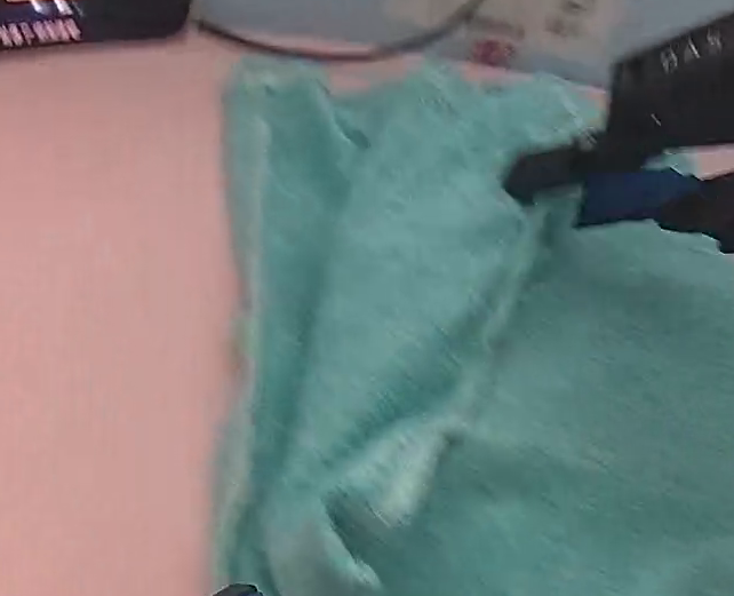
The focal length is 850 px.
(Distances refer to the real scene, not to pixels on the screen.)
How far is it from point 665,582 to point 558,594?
0.04m

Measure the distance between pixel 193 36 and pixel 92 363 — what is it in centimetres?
20.1

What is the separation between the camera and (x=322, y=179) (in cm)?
33.9

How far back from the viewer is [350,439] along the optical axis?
0.24 meters

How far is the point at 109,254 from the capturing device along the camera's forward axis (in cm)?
29.2

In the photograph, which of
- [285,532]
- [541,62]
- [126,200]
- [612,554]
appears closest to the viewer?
[285,532]

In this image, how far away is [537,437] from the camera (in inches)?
10.25

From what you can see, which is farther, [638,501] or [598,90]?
[598,90]

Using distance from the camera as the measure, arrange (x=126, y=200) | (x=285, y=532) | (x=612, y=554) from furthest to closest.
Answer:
1. (x=126, y=200)
2. (x=612, y=554)
3. (x=285, y=532)

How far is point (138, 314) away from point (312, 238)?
7.2 centimetres

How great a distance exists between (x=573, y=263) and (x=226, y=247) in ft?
0.44

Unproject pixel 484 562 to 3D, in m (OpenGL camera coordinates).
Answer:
(0.031, -0.073, -0.227)

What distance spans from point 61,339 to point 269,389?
70 millimetres

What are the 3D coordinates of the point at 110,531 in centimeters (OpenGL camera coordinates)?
(-7.1, -6.0, -21.7)

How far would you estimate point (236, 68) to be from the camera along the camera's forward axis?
0.40 m

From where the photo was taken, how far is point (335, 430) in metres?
0.24

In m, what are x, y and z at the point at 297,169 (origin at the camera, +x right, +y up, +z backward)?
(-0.028, 0.051, -0.339)

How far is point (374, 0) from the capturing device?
1.324 ft

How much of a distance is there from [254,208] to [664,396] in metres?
0.17

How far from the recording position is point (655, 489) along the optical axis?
0.855 ft

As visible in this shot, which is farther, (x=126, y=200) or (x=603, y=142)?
(x=126, y=200)

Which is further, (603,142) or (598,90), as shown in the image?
(598,90)

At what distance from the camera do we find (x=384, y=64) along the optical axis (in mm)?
430
